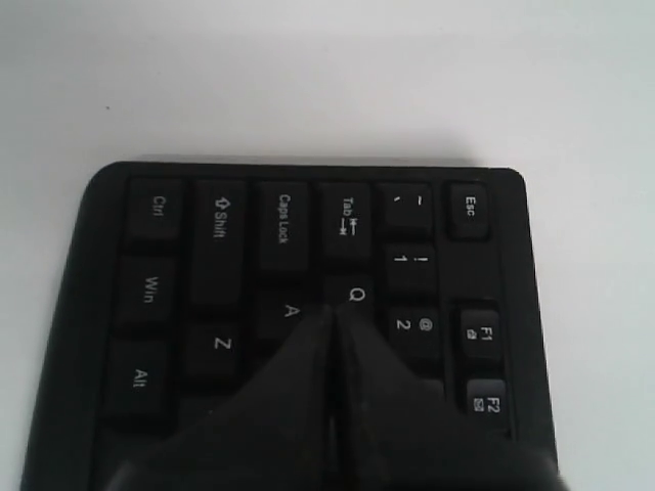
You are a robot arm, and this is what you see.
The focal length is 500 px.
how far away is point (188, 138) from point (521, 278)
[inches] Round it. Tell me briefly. Point (521, 278) and point (188, 138) are 5 in apart.
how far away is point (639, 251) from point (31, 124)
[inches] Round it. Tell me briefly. Point (31, 124) and point (639, 251) are 8 in apart.
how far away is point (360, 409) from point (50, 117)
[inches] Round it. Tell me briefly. Point (50, 117) and point (360, 409) are 6 in apart.
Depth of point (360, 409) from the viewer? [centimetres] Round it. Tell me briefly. From the lens, point (360, 409) is about 7 cm away.
